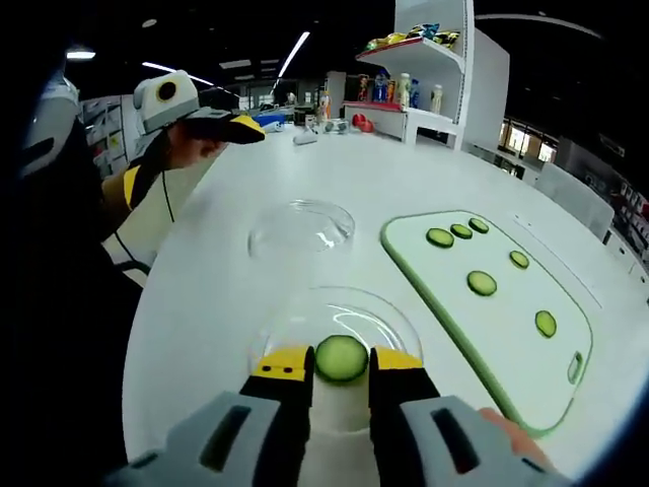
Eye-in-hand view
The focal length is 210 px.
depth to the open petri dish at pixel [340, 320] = 14.7 centimeters
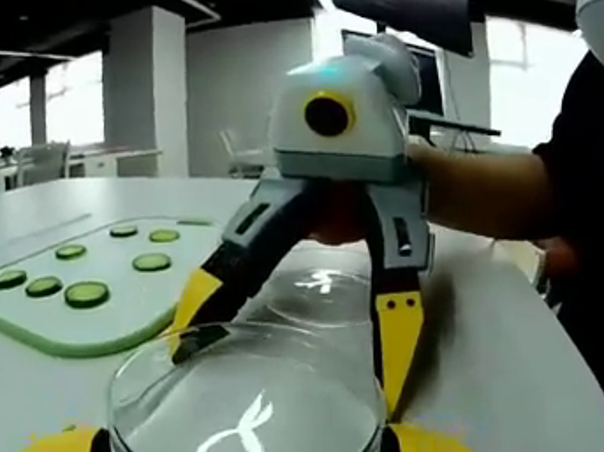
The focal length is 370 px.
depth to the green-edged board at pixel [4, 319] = 17.6 centimeters
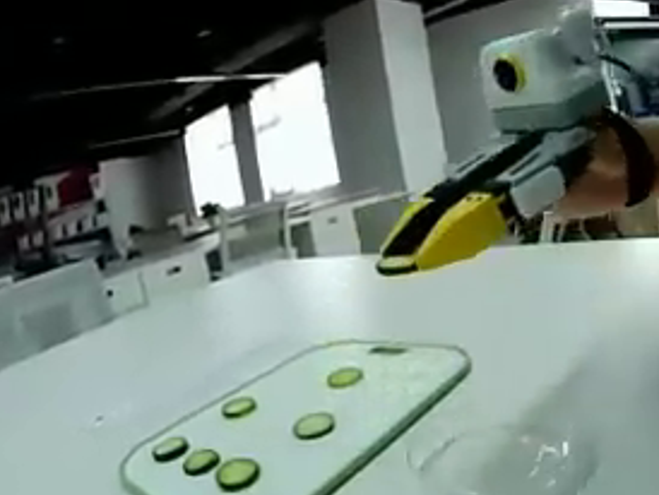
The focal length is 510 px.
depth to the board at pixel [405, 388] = 39.8 centimeters
